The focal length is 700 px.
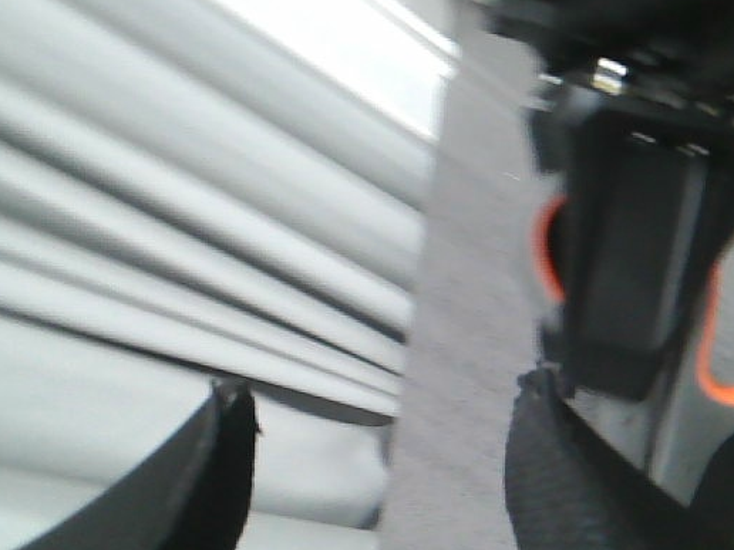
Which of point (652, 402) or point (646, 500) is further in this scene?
point (652, 402)

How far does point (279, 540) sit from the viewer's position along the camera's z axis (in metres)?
0.591

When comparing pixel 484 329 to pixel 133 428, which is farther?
pixel 484 329

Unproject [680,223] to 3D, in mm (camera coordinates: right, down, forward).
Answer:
(75, -12, 166)

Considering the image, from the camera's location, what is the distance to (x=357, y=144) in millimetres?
863

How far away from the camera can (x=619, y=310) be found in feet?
0.570

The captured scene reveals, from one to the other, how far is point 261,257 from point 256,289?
0.041m

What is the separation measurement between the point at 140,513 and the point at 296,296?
65.4 cm

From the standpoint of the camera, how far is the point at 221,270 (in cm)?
68.1

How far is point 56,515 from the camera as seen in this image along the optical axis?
19.53 inches

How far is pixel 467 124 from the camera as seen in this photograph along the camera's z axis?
2.848 ft

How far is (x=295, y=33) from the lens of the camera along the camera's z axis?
32.91 inches

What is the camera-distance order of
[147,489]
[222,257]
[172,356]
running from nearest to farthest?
[147,489] → [172,356] → [222,257]

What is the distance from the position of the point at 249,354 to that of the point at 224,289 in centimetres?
7.1

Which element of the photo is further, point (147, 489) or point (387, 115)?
point (387, 115)

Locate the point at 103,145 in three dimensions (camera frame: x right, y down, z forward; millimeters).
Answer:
(-238, -117, 637)

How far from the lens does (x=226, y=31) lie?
30.82 inches

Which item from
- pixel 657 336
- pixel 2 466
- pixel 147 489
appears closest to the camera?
pixel 147 489

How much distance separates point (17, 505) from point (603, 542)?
1.641 ft

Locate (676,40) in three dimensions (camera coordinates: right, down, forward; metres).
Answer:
(0.070, -0.053, 0.156)

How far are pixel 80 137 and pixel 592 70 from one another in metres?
0.552

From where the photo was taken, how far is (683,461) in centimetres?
19.5

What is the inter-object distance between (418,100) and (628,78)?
785 millimetres
